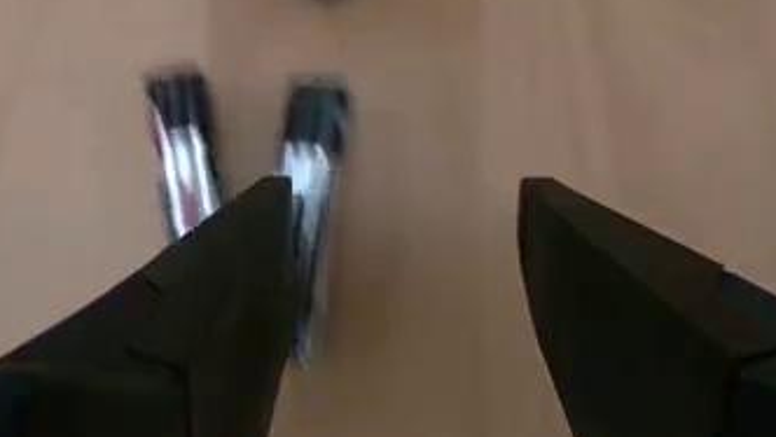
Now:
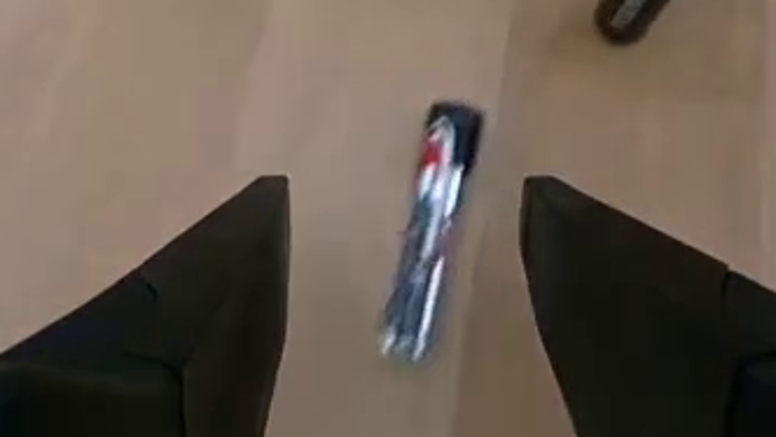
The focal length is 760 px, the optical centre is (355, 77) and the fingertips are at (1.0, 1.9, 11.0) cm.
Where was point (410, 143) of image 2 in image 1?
[137, 119]
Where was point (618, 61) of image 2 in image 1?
[329, 5]
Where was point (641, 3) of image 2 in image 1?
out of view
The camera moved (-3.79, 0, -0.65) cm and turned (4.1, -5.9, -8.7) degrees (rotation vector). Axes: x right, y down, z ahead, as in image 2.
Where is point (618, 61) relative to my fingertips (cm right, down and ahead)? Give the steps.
In image 1: (329, 5)
Lens distortion: small
Without the rotation = (329, 5) rotated by (-4.1, 5.9, 8.7) degrees = (414, 62)
Disparity in x = 414 - 618 = -204 px
Pixels from centre = 414 - 355 = 59 px
Depth = (focal length · move right - pixels from centre · move ahead) / disparity = (760 · (-3.79) - 59 · (-0.65)) / (-204) = (-2880.4 - (-38.35)) / (-204) = -2842.05 / (-204) = 13.9 cm
Right of the camera = (x - centre x) · depth / focal length = (618 - 355) · 13.9 / 760 = 4.8 cm
Down from the camera = (y - centre y) · depth / focal length = (61 - 77) · 13.9 / 760 = -0.3 cm
Offset = (right, down, depth) - fingertips = (4.8, -0.3, 13.9) - (1.0, 1.9, 11.0) = (3.8, -2.2, 2.9) cm
Between the fingers? no
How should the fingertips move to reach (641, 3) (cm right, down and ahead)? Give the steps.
In image 1: out of view, so can't triangulate
Depth by eye ≈ 12.9 cm
Right of the camera = (x - centre x) · depth / focal length = (641 - 355) · 12.9 / 760 = 4.9 cm
Down from the camera = (y - centre y) · depth / focal length = (3 - 77) · 12.9 / 760 = -1.3 cm
Offset = (right, down, depth) - fingertips = (4.9, -1.3, 12.9) - (1.0, 1.9, 11.0) = (3.9, -3.2, 1.9) cm
Between the fingers? no
